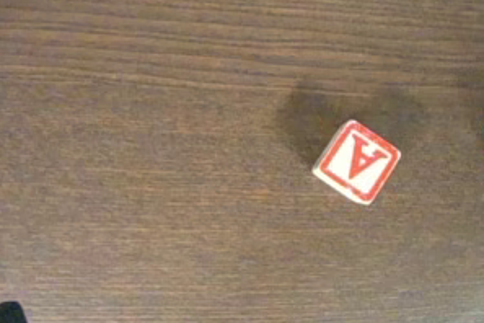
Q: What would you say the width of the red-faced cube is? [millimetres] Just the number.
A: 31
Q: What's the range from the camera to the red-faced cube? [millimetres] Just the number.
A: 250
